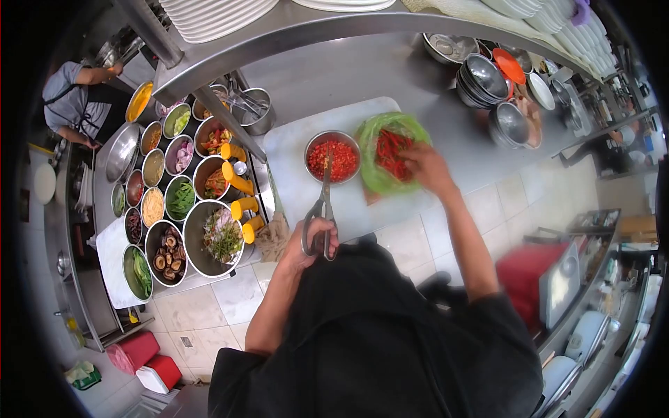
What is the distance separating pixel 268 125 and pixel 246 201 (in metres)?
0.236

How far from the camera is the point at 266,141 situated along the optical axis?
1.737 feet

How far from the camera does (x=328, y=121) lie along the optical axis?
54.7 cm

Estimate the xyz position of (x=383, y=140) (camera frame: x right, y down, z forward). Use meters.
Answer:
(0.093, -0.168, 0.516)

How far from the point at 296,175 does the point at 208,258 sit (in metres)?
0.338

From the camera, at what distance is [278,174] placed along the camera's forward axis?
1.712ft

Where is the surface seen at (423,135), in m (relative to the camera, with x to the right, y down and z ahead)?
(0.188, -0.174, 0.474)

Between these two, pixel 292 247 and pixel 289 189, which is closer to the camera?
pixel 292 247

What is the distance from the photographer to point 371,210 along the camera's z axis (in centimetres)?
52.6

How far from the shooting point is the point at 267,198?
0.544m

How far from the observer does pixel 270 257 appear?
1.717 feet

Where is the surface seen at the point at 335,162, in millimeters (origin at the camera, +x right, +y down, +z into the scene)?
(-25, -105, 493)

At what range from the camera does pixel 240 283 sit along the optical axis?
131.3 centimetres

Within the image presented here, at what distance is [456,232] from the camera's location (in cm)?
37.0

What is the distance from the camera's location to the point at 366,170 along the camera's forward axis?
0.473m

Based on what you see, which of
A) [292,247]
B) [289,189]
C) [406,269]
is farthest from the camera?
[406,269]

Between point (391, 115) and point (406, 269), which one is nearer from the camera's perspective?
point (391, 115)

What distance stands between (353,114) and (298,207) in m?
0.298

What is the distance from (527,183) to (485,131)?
4.890ft

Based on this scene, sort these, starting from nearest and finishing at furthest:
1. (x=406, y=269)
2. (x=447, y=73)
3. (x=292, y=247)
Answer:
(x=292, y=247) < (x=447, y=73) < (x=406, y=269)

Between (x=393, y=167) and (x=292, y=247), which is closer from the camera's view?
(x=292, y=247)

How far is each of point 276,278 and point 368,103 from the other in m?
0.524

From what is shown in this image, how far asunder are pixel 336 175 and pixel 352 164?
4.6 cm
